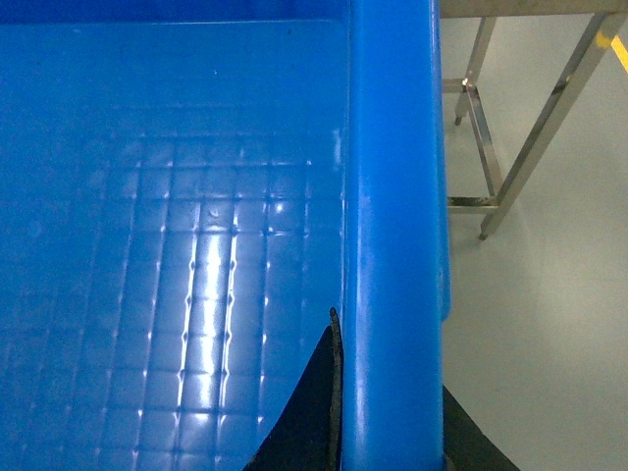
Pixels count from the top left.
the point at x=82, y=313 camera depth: 0.230 m
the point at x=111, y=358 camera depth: 0.222 m
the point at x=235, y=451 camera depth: 0.206 m
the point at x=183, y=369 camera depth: 0.220 m
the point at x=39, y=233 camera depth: 0.247 m
